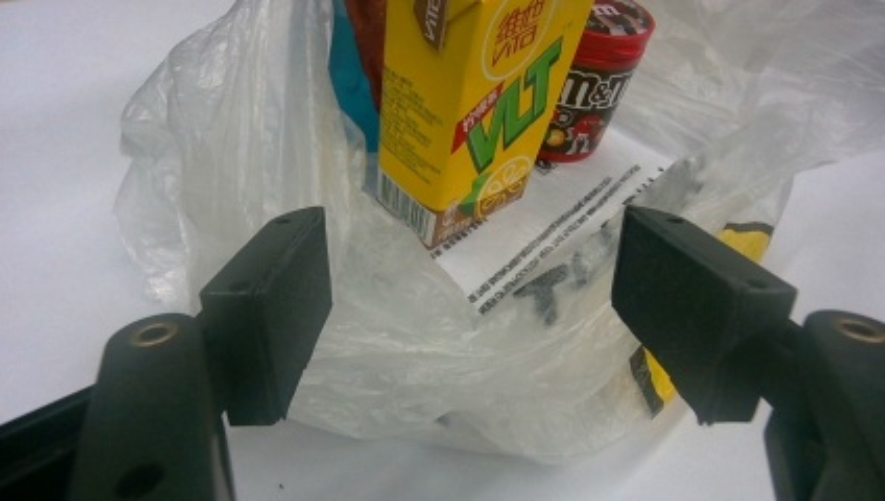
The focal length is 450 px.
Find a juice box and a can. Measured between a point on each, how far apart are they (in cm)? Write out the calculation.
Juice box: at (476, 53), depth ≈ 13.8 cm
Can: at (618, 28), depth ≈ 20.6 cm
Offset across the image ≈ 8.2 cm
Depth offset = 20.6 − 13.8 = 6.8 cm
Distance = √(offset across the image² + depth offset²) = √(8.2² + 6.8²) = 10.7 cm
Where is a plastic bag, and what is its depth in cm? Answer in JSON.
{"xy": [508, 380], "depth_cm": 12.4}
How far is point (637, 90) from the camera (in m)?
0.288
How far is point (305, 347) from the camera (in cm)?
8.5
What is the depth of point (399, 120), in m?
0.171
